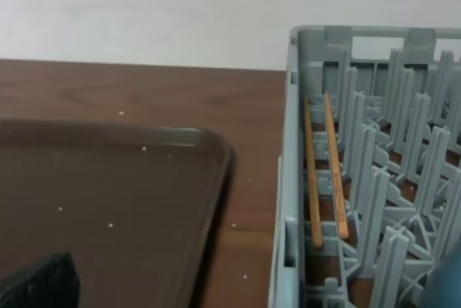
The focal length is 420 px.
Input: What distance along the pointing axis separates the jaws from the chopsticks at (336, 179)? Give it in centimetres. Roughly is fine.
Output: about 25 centimetres
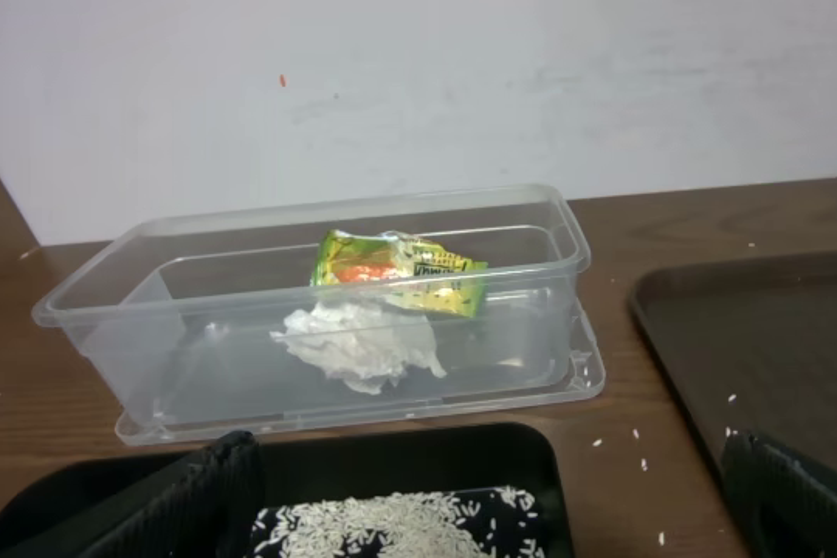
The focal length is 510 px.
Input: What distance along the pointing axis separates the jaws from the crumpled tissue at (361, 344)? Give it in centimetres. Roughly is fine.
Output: about 18 centimetres
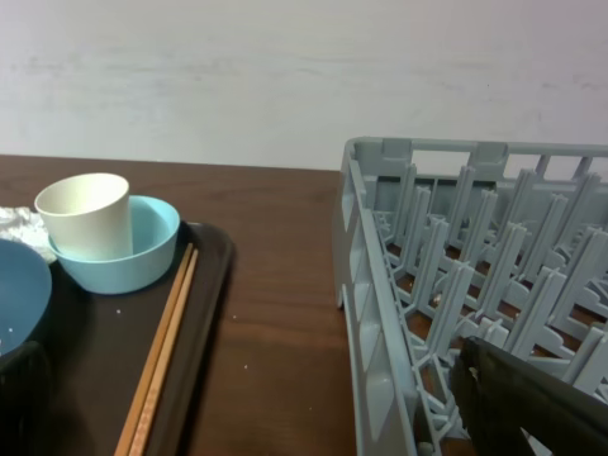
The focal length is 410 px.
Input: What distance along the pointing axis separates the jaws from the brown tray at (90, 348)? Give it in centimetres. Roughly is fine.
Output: about 17 centimetres
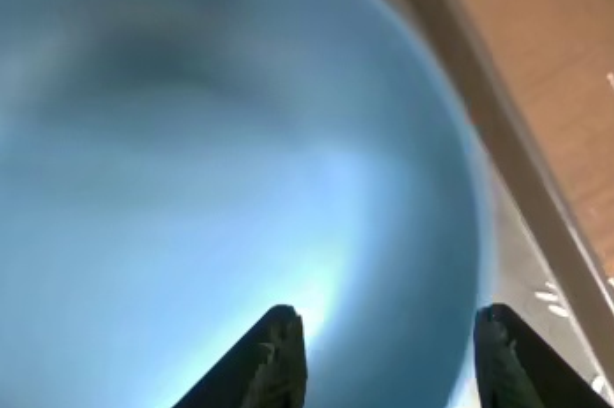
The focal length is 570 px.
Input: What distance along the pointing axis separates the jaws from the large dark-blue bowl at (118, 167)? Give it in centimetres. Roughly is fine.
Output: about 10 centimetres
